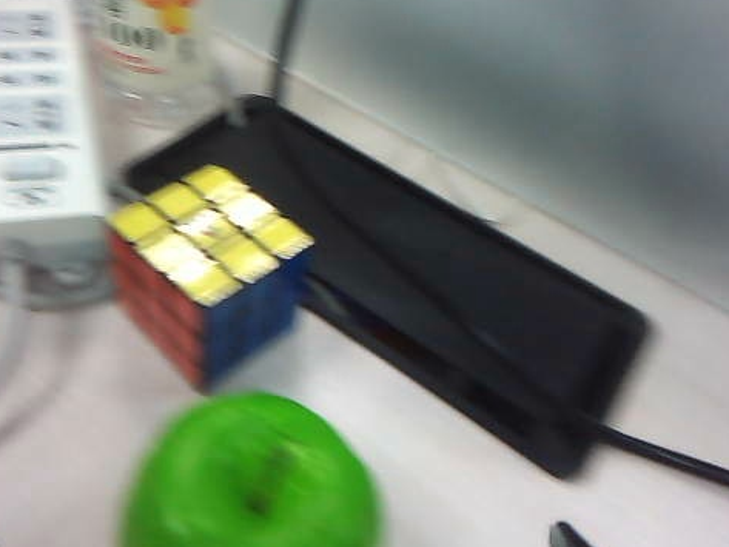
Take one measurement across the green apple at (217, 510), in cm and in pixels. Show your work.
Actual span: about 7.4 cm
Edge pixels: (122, 510), (381, 510)
Span in pixels = 381 - 122 = 259 px
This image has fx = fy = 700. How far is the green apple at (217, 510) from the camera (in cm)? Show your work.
Distance from the camera = focal length * actual span / span in pixels = 700 * 7.4 / 259 = 20.0 cm
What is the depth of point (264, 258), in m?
0.270
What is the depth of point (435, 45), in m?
0.399
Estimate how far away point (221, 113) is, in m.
0.417
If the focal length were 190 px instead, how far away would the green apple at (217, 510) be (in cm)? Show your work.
Distance from the camera = focal length * actual span / span in pixels = 190 * 7.4 / 259 = 5.4 cm
